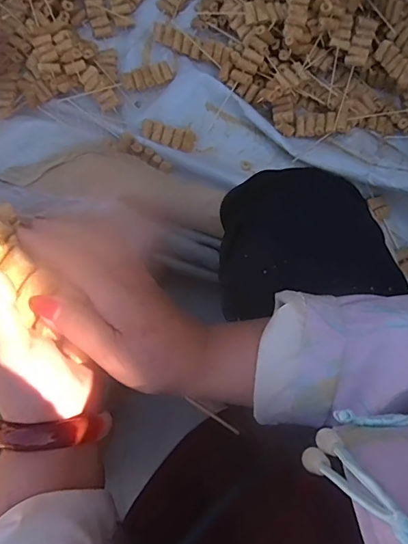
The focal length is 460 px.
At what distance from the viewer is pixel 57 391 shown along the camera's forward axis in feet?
0.98

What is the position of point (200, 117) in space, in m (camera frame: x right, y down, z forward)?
(-0.004, -0.296, 0.867)

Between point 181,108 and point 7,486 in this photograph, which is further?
point 181,108

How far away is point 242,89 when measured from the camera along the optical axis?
2.722 feet

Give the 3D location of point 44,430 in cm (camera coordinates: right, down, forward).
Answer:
(-9.8, 9.7, 30.0)

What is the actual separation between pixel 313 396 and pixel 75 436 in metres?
0.15

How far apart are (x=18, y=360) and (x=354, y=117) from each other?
2.375 ft

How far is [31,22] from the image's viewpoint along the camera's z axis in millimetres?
851

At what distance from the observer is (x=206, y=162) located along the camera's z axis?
82.0 centimetres

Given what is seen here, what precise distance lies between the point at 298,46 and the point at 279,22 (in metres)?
0.06

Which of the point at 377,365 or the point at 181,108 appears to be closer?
the point at 377,365

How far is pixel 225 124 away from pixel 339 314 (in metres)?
0.64

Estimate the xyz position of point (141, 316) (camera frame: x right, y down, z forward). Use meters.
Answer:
(-0.038, 0.027, 0.295)

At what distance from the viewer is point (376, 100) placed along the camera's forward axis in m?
0.82

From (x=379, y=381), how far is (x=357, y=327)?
0.117ft

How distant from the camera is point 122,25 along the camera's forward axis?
2.876ft

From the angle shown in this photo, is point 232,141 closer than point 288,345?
No

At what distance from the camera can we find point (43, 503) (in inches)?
10.77

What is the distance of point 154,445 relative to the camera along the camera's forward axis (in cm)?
88.3

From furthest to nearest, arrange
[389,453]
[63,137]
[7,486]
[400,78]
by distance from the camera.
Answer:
[63,137], [400,78], [7,486], [389,453]

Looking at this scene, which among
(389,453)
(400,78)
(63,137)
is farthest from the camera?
(63,137)

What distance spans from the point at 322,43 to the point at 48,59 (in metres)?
0.49

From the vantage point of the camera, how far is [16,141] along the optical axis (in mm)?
848
